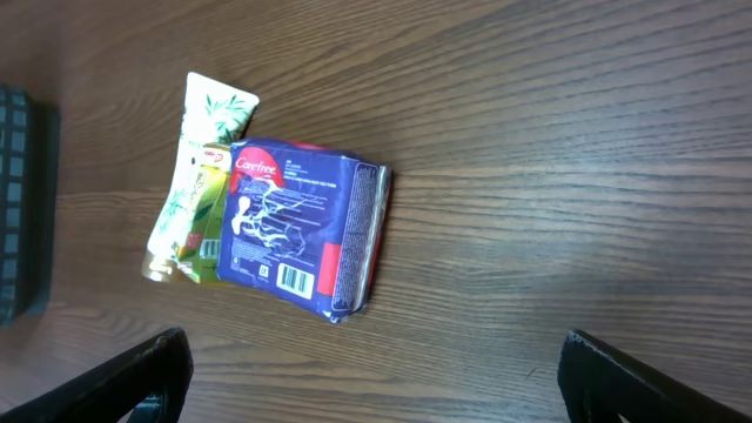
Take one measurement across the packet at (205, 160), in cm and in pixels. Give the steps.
True size ≈ 22.2 cm
Edge pixels: (178, 278), (224, 85)
Size in pixels = √((224 - 178)² + (278 - 85)²) = 198 px
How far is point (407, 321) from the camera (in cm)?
29.9
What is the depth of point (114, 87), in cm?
52.7
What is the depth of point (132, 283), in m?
0.480
